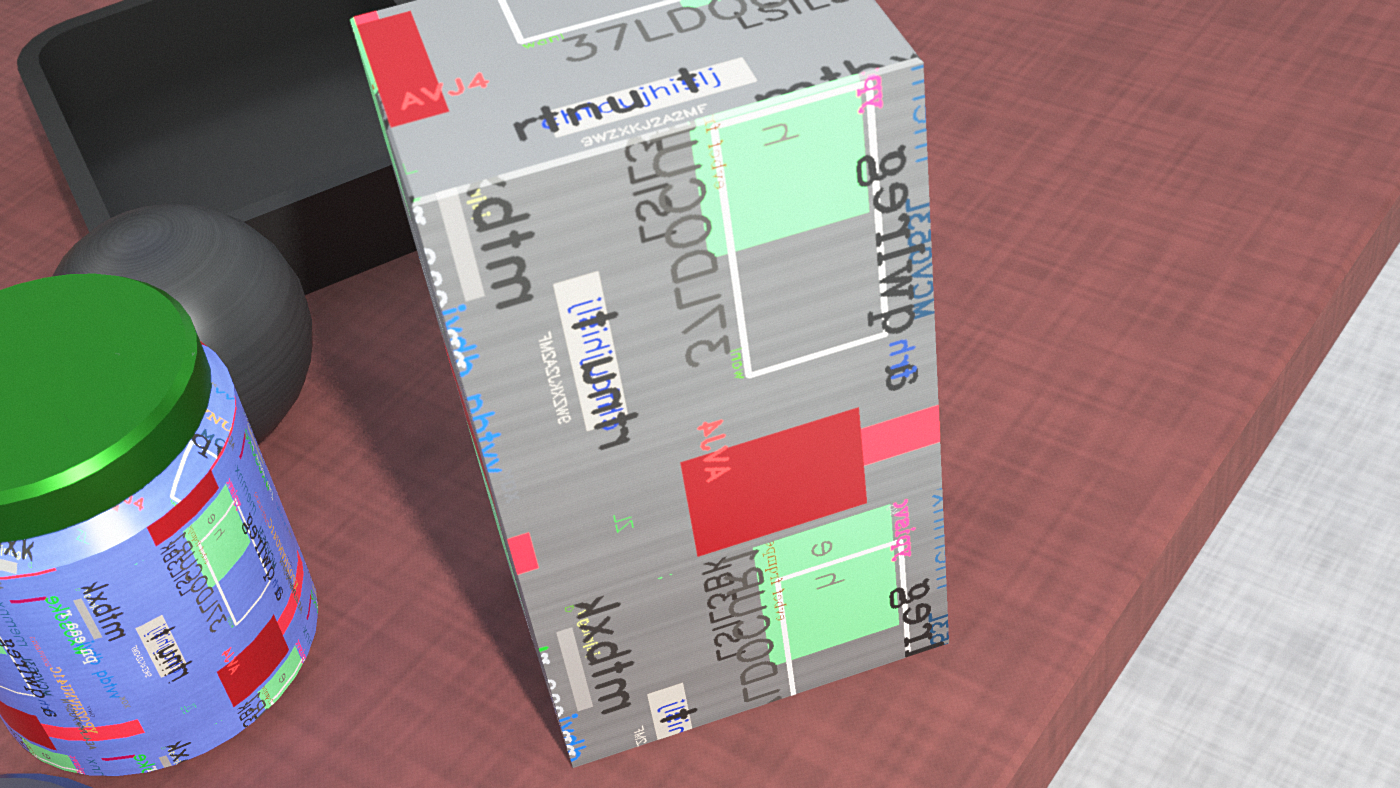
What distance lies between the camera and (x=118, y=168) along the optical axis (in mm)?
640

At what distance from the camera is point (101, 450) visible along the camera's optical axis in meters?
0.386

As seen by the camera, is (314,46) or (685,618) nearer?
(685,618)

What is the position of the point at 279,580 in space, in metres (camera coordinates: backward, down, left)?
(-0.443, 0.045, 0.102)

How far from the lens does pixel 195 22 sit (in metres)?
0.673

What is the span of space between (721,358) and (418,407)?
0.628 ft

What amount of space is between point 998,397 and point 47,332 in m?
0.250

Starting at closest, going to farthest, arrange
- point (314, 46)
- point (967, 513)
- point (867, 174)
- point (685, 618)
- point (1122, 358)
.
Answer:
point (867, 174) < point (685, 618) < point (967, 513) < point (1122, 358) < point (314, 46)

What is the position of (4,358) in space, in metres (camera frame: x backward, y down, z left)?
(-0.413, -0.008, 0.158)

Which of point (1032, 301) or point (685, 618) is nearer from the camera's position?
point (685, 618)

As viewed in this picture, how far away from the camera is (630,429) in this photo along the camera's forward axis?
368 mm

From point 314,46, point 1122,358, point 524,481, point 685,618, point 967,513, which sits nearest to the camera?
point 524,481

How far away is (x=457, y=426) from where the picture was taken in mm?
525

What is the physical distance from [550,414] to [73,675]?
0.457 feet

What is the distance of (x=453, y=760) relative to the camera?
43.8 cm

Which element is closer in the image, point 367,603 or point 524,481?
point 524,481

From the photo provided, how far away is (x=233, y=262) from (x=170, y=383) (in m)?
0.095

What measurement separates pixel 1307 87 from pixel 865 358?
0.951 feet

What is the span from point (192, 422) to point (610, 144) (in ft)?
0.447

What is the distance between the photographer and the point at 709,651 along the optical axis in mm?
419

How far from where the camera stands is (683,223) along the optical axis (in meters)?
0.338

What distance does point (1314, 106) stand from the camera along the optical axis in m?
0.587

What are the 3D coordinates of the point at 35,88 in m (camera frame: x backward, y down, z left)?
(-0.625, -0.105, 0.229)
